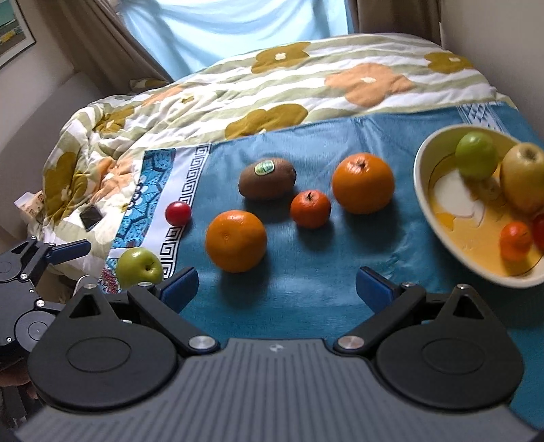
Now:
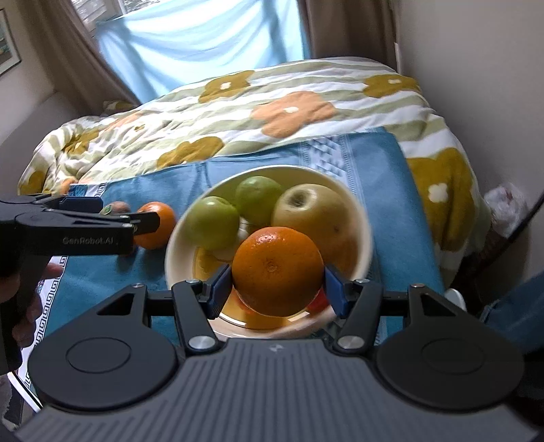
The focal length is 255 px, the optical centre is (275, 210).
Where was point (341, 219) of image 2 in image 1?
out of view
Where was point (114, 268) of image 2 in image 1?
[295, 247]
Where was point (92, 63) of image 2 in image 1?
[118, 39]
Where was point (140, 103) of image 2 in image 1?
[173, 79]
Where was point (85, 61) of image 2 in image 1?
[110, 38]
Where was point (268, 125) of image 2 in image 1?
[350, 94]
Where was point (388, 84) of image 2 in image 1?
[449, 62]
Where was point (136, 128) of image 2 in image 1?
[183, 100]
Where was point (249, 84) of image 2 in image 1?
[308, 55]
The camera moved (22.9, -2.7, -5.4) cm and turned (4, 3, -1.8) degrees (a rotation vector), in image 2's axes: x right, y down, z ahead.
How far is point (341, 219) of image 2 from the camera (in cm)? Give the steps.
In image 1: out of view, so can't triangulate
Estimated depth ≈ 21.0 cm
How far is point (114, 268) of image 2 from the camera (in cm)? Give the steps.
In image 1: (295, 247)
Lens distortion: too large to triangulate
Estimated depth ≈ 29.5 cm
